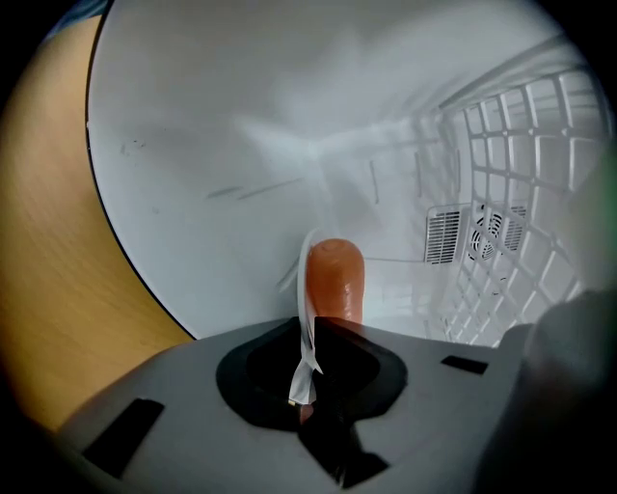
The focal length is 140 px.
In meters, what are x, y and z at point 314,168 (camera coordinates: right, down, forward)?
(0.006, -0.099, 0.171)

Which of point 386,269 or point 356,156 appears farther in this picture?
point 386,269

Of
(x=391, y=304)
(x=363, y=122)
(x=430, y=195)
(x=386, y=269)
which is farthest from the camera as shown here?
(x=391, y=304)

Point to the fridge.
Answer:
(289, 145)

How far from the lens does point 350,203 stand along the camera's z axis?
191 mm

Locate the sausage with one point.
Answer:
(335, 280)

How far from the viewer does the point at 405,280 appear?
0.228 metres

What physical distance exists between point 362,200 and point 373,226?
42 mm

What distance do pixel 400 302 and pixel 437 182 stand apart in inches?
8.86

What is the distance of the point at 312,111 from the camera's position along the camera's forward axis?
139 mm

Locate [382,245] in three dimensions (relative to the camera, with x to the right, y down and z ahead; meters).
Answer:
(0.111, -0.001, 0.210)

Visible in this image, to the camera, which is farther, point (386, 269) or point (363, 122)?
point (386, 269)

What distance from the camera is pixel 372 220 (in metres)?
0.195

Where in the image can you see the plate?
(302, 281)

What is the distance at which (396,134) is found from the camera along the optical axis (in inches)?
5.22

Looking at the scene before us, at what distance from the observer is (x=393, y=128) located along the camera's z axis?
0.426 feet

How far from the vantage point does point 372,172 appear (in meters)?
0.164

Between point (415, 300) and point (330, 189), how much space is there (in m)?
0.265

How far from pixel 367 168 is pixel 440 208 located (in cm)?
11.6

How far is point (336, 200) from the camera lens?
0.193m
